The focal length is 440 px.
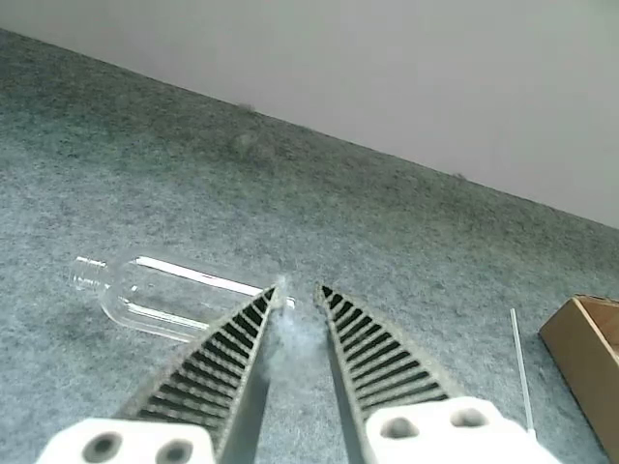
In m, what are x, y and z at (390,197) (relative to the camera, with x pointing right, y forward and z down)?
(0.076, 0.411, -0.032)

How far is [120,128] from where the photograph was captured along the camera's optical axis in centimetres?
35.3

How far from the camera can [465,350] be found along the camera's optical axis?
0.30m

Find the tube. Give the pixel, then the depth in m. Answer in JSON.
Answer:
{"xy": [520, 362], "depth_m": 0.304}

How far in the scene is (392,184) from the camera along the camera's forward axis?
43.1 cm

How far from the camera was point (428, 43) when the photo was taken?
0.40 m

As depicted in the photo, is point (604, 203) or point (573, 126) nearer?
point (573, 126)

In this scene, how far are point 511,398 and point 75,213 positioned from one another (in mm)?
297

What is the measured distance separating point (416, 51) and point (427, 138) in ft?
0.30

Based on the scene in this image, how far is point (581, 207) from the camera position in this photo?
0.51m

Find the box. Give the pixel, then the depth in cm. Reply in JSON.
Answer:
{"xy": [584, 349], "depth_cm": 29.3}

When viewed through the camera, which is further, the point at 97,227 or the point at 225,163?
the point at 225,163

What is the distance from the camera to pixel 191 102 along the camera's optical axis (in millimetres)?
417

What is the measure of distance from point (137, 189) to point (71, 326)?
0.382 feet

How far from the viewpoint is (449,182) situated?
1.556 feet

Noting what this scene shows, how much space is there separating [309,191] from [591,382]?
24.3 cm

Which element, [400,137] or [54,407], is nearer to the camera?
[54,407]

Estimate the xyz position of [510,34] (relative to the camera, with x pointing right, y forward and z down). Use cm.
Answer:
(18.1, 39.5, -17.9)

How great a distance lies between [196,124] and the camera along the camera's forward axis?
39.4cm
